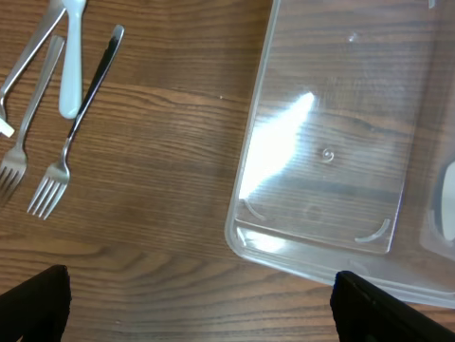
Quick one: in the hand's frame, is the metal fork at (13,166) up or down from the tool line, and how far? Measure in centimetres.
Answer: down: 5.6 cm
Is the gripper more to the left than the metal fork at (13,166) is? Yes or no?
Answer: no
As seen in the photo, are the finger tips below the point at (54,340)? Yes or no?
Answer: no
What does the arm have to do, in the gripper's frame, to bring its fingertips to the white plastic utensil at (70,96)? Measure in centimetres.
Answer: left: 12.9 cm, then up: 0.6 cm, then forward: 23.1 cm
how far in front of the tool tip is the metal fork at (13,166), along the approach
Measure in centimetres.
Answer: 20.1 cm
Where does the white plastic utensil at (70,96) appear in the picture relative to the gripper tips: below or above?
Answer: above
